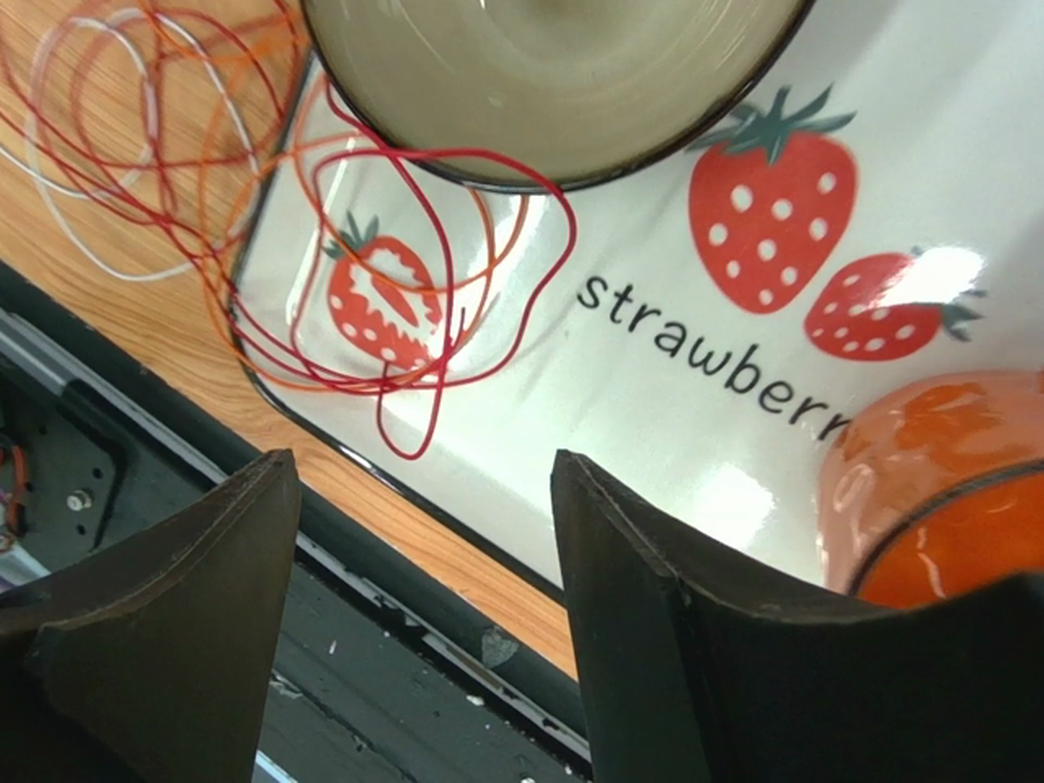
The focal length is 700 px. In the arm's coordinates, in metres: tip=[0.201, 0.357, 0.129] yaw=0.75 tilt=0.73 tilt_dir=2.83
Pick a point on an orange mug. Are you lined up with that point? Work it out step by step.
Orange mug: at (976, 465)
Going straight down, the gripper lands at: (557, 358)
Offset right in the image ≈ 0.106 m
Offset up in the image ≈ 0.002 m
Image right, in the arm's axes = (cos(yaw), sin(yaw)) = (cos(0.75), sin(0.75)) = (0.732, 0.682)
Image up, in the arm's axes = (-sin(yaw), cos(yaw)) = (-0.682, 0.732)
Move = offset right · image right + offset up · image up = 0.106 · (0.732, 0.682) + 0.002 · (-0.682, 0.732) = (0.076, 0.074) m
New position = tip + move = (0.201, 0.357) + (0.076, 0.074) = (0.277, 0.431) m
Distance to move = √(0.076² + 0.074²) = 0.106 m
Lined up (within 0.02 m)? 0.106 ≥ 0.02, so no
